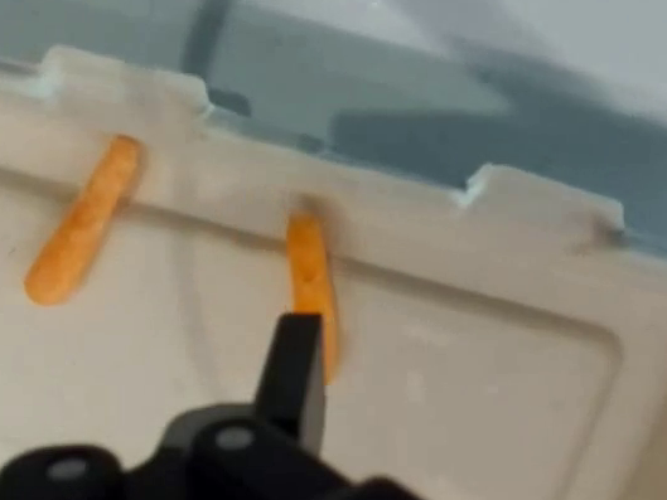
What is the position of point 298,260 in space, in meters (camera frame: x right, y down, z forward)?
(-0.008, 0.002, 0.212)

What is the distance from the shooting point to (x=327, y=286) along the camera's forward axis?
0.706 ft

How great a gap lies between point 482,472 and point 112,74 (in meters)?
0.137

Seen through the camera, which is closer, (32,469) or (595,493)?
(32,469)

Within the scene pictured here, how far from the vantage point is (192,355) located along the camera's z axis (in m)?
0.233

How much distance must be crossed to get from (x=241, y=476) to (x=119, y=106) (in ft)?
0.323

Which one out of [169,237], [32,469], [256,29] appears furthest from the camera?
[169,237]

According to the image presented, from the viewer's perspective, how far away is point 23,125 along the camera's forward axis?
212 millimetres

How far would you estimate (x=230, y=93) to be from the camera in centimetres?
20.7

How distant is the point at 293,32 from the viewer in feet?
0.652

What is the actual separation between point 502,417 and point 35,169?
12.7 cm

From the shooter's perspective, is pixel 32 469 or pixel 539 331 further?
pixel 539 331

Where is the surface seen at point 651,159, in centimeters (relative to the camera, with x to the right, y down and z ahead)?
(7.1, -2.0, 20.2)

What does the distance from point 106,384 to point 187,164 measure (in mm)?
65

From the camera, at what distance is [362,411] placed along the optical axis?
0.773 ft

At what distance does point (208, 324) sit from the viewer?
230 mm

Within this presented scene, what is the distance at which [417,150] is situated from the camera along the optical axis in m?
0.207

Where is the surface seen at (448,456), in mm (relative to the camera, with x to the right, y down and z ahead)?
(30, 54, 239)

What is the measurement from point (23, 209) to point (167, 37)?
5.5 centimetres

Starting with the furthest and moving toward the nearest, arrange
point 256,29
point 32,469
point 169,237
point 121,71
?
1. point 169,237
2. point 256,29
3. point 121,71
4. point 32,469

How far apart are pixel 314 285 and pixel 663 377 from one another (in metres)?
0.089

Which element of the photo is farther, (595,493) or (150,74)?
(595,493)

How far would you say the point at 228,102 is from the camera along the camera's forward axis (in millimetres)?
207
